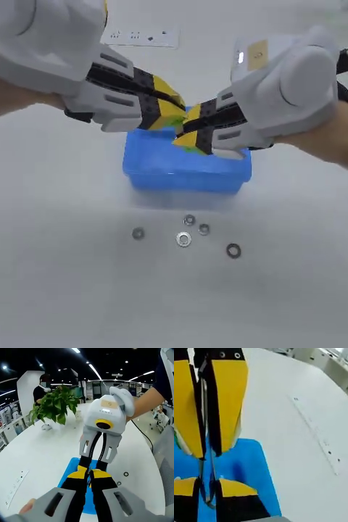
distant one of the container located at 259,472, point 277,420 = point 277,420
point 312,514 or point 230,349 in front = point 230,349
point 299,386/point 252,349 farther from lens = point 252,349
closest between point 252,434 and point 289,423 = point 252,434
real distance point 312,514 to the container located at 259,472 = 135 mm
